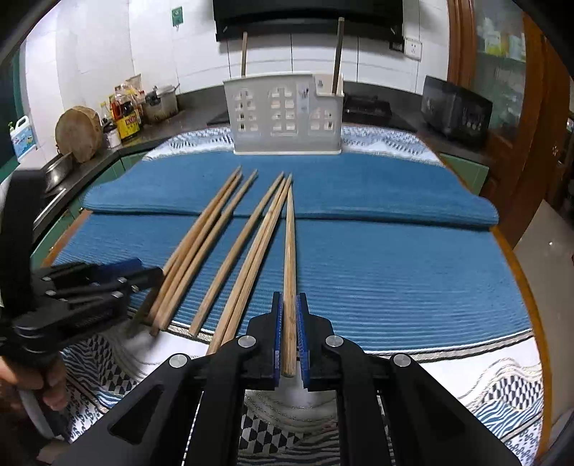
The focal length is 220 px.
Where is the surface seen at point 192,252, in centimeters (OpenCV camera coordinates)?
(-9.2, 0.9, 20.4)

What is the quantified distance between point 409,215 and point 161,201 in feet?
1.061

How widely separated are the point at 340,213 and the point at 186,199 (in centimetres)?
19.8

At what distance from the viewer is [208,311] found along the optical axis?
16.9cm

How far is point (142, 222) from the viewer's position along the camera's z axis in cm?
26.0

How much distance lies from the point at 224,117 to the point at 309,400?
86.6 centimetres

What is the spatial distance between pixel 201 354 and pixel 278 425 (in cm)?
7.7

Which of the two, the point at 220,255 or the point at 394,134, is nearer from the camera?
the point at 220,255

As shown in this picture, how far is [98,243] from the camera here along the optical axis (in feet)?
0.776

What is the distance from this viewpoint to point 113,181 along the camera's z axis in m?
0.346

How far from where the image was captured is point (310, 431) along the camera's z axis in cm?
10.2

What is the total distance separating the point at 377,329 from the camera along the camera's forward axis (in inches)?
5.90

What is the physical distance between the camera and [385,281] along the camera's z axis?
180 mm

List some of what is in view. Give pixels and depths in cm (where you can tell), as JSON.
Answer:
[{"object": "patterned cloth", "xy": [484, 376]}, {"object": "white utensil holder", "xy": [287, 115], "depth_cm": 30.8}]

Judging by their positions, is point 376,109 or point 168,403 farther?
point 376,109

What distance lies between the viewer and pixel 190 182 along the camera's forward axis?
1.013 ft

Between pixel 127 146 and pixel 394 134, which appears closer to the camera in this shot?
pixel 394 134

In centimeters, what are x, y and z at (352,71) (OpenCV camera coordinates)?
(32.9, -86.0, 81.6)
